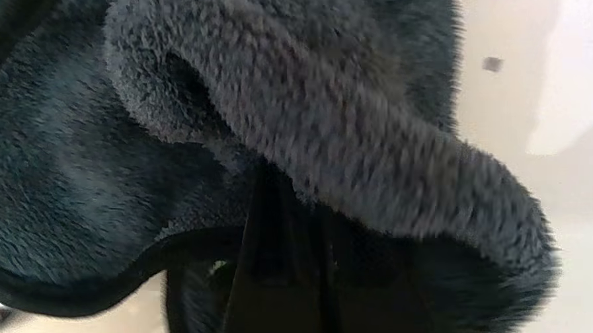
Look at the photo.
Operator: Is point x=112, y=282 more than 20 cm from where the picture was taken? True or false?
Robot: False
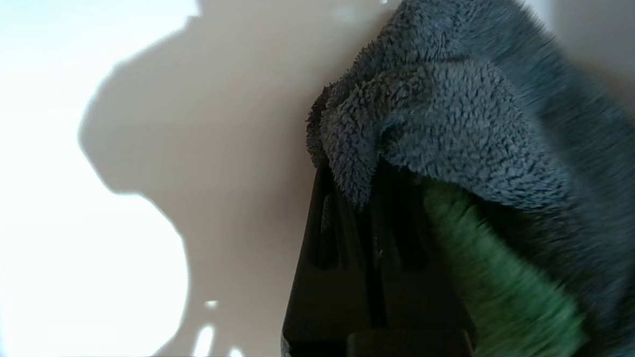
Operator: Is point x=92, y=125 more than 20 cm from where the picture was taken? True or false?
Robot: False
